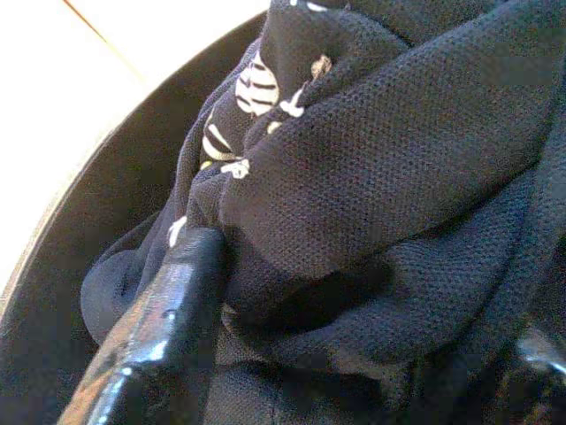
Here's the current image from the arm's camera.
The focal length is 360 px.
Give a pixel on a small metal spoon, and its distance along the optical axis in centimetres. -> Not in the image.
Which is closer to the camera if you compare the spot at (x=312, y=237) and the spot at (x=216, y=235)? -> spot at (x=312, y=237)
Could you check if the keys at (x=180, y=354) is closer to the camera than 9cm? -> Keys not visible.
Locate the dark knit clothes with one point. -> (x=389, y=177)
